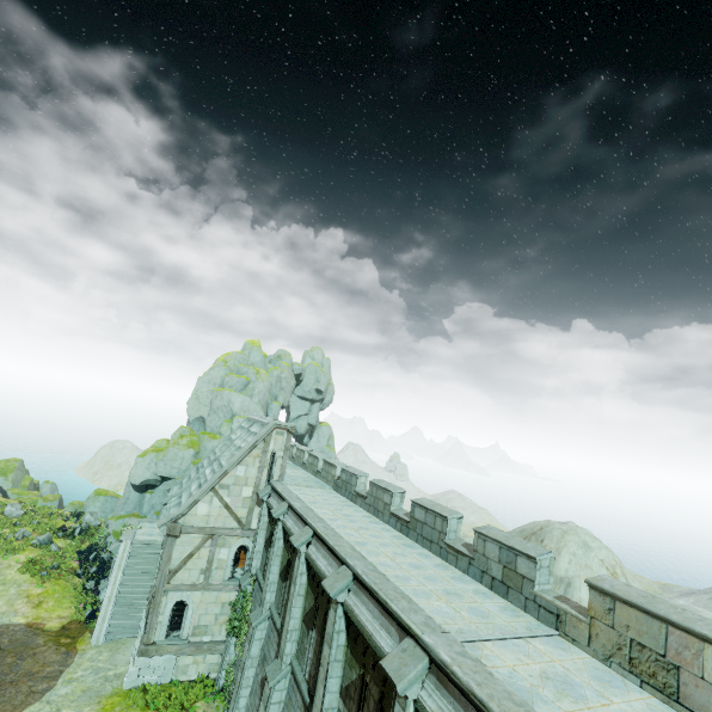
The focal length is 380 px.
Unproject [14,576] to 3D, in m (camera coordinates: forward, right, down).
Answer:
(24.01, -22.34, 14.57)

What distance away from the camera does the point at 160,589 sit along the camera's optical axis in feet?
60.9

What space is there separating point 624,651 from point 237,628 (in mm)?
18036

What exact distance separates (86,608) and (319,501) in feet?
59.0

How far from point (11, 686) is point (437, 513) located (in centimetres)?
2096

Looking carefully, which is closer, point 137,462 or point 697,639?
point 697,639

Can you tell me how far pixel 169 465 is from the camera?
32836 millimetres

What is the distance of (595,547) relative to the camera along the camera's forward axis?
37.6 metres

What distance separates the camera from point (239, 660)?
1807 cm

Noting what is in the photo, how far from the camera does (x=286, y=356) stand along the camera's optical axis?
49.9 meters

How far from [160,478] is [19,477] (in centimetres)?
2460

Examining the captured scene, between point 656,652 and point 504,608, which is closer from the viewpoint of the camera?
point 656,652

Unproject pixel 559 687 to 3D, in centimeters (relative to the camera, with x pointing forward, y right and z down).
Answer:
(679, 361, 595)

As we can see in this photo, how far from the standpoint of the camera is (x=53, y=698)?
16.3m

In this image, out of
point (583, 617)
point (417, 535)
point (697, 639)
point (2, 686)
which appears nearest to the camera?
point (697, 639)

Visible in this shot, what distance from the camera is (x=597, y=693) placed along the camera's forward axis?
6827 mm

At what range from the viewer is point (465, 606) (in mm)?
9386

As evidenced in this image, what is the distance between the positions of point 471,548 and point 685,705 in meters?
5.87

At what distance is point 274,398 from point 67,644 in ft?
88.8

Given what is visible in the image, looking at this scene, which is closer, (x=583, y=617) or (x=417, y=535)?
(x=583, y=617)

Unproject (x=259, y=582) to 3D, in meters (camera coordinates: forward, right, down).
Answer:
(18.58, -4.81, 11.36)

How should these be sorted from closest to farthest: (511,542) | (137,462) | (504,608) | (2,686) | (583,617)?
1. (583,617)
2. (504,608)
3. (511,542)
4. (2,686)
5. (137,462)

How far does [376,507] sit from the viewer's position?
56.8ft
